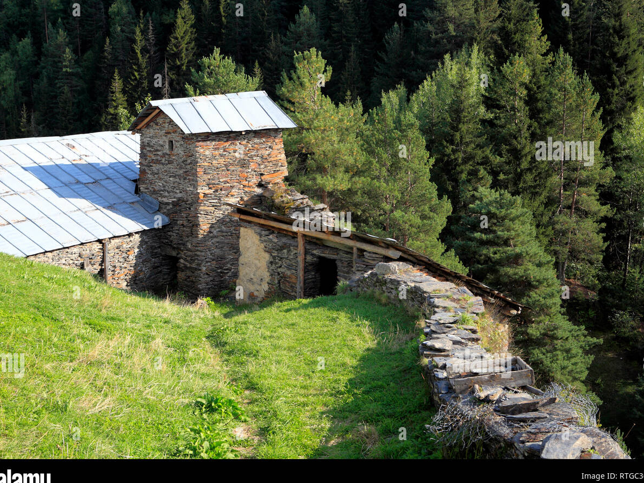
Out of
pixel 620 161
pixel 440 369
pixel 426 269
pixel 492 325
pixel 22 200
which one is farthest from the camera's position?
pixel 620 161

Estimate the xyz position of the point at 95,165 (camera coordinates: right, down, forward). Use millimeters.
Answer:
(-7724, -2574, 21835)

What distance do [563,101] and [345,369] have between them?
2404 cm

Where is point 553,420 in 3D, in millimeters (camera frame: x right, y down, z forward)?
(2426, 1874, 6690)

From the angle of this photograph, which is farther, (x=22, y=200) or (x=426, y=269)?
(x=22, y=200)

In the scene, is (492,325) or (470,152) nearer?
(492,325)

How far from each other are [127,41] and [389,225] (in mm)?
40468

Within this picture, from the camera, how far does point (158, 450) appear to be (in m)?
7.32

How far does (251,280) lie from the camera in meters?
18.9

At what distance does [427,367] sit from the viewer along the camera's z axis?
889cm

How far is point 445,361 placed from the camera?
8579 millimetres

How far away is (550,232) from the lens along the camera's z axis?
2856 centimetres

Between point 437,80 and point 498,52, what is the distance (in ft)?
11.3

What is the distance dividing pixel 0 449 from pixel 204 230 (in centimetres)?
1309

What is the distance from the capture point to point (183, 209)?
19884 mm

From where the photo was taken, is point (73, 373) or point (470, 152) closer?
point (73, 373)

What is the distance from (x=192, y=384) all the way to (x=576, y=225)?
24443mm

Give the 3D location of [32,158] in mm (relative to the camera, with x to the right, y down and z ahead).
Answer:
(-9388, -2699, 20804)

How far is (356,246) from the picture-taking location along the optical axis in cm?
1565

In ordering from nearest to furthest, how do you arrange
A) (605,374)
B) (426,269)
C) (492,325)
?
(492,325) → (426,269) → (605,374)

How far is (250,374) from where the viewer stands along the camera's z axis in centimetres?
996

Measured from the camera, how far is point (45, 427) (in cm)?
722
